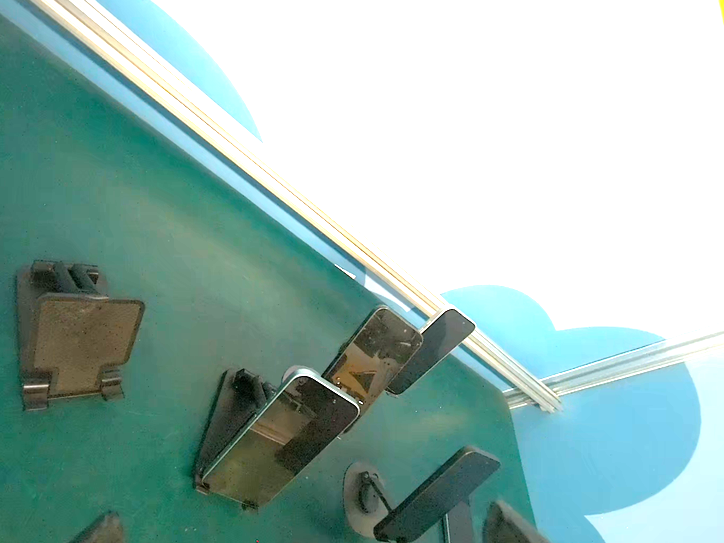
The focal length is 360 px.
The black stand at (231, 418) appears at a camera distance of 34.5 centimetres.
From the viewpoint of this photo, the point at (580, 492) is 74.5 centimetres away.
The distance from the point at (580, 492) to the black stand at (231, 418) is 74.2 centimetres.
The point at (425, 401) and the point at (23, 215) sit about 61.8 centimetres from each other.
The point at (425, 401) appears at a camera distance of 64.9 centimetres.
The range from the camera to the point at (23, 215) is 28.9 centimetres.
